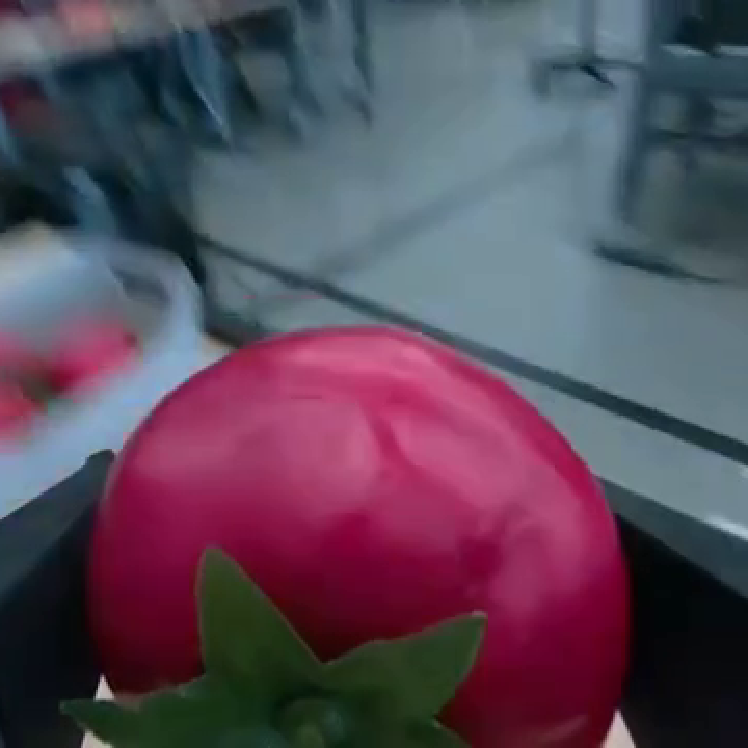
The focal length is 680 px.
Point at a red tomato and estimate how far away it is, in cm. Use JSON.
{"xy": [341, 458], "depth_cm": 6.9}
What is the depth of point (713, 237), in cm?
226.8
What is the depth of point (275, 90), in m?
4.27
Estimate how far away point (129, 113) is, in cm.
358.0
